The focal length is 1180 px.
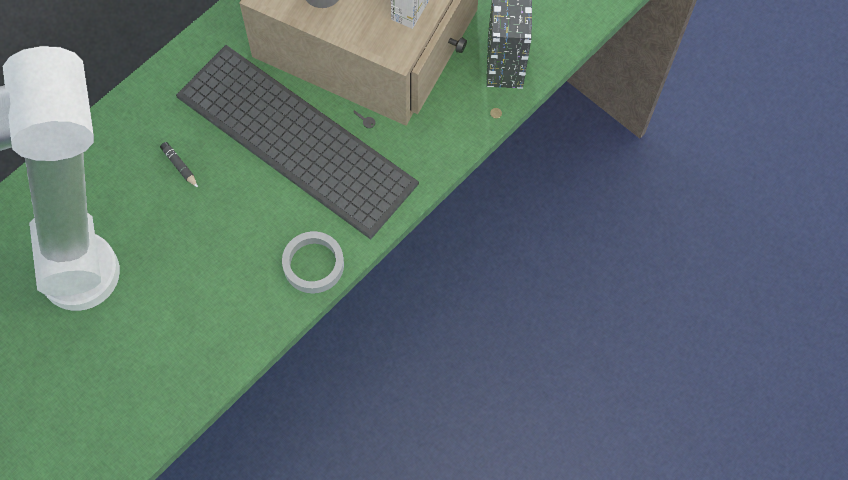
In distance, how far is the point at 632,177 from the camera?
9.578 feet

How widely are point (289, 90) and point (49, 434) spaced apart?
0.696m

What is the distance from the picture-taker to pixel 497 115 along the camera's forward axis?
2050 mm

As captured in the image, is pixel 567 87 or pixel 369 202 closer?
pixel 369 202

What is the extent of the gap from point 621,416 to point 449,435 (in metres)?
0.394

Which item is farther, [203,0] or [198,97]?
[203,0]

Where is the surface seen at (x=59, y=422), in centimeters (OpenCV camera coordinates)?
(-56.7, 28.4, 183.6)

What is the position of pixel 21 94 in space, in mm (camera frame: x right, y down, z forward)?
(-480, -174, 1409)

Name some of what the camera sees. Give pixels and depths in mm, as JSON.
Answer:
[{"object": "keyboard", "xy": [298, 141], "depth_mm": 2010}, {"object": "box", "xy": [508, 43], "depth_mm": 1940}]

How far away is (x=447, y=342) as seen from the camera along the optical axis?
2.751 metres

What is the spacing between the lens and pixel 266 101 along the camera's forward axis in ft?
6.690

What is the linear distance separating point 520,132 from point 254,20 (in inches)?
44.54

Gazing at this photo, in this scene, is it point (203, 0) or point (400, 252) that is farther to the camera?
point (400, 252)

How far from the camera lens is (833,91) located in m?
3.019

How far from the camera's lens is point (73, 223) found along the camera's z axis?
1686 millimetres

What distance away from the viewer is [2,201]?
1.980 meters

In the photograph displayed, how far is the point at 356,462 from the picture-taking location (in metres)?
2.640

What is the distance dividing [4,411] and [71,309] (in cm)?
18.7
